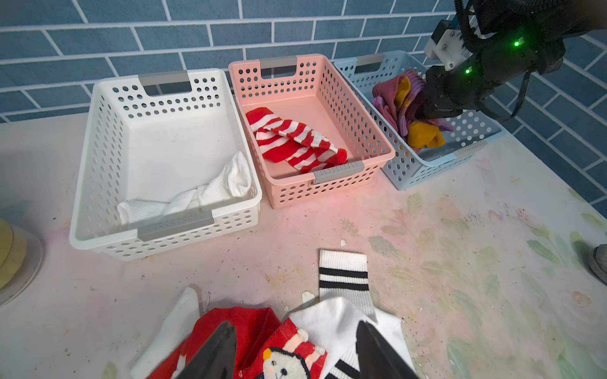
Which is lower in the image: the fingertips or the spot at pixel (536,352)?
the spot at pixel (536,352)
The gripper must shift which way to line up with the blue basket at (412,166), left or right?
right
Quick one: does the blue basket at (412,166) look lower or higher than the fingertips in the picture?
higher
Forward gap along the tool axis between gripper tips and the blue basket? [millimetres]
~277 millimetres
